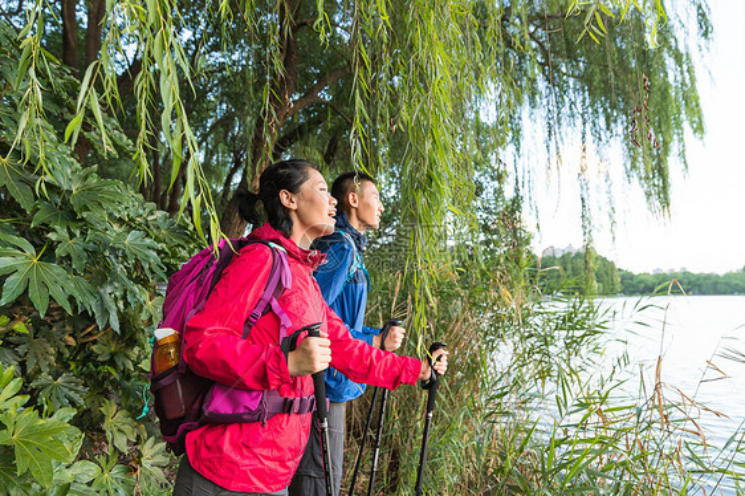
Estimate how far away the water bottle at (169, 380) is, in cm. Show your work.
Endpoints: (165, 327), (169, 420)
Real size ≈ 19.2 cm
Size in pixels = sqrt((169 - 165)^2 + (420 - 327)^2) = 93 px
Focal length ≈ 500 px
Distance = focal length * real size / size in pixels = 500 * 19.2 / 93 = 103.2 cm
